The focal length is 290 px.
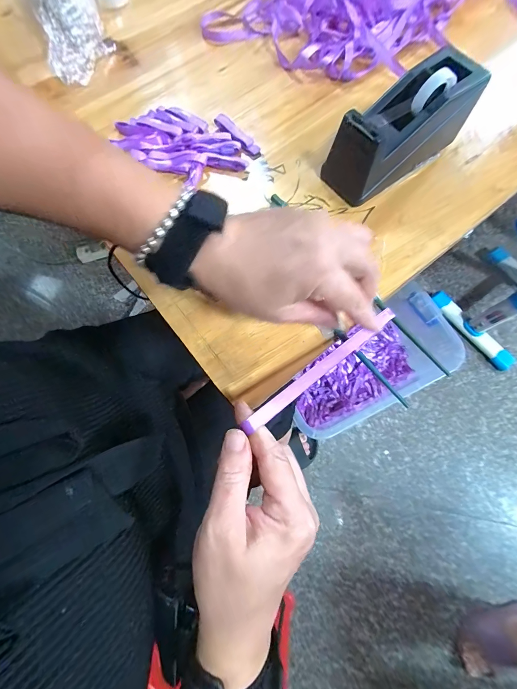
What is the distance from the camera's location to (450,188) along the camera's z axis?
0.319 m

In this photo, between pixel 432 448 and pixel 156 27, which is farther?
pixel 432 448

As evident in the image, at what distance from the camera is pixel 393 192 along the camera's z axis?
0.316 metres

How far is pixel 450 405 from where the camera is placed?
0.942 meters

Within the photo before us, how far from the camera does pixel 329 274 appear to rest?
0.588 feet

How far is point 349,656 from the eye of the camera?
750 millimetres

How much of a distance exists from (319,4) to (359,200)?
0.998 ft

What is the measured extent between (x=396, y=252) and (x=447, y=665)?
3.515 feet

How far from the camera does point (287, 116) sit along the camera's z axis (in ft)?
1.150

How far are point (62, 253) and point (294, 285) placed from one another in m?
1.190

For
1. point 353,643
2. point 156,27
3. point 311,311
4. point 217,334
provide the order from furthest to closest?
point 353,643
point 156,27
point 217,334
point 311,311

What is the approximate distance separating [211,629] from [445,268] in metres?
1.280

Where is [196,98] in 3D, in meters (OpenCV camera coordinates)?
(-0.077, -0.307, 0.366)

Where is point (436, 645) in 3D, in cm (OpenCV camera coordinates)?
(46.0, 77.7, 75.5)

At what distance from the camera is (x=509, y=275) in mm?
1056

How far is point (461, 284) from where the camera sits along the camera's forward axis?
108.9 cm

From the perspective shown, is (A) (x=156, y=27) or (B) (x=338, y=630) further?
(B) (x=338, y=630)

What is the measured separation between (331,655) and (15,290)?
1.519 m

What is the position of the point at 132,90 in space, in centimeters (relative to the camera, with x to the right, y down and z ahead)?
(-16.0, -32.1, 37.0)

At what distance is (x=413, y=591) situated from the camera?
79.1 cm

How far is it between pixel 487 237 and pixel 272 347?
1319mm

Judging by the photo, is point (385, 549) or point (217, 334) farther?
point (385, 549)

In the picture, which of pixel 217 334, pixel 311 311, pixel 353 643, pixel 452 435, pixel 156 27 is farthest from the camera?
pixel 452 435
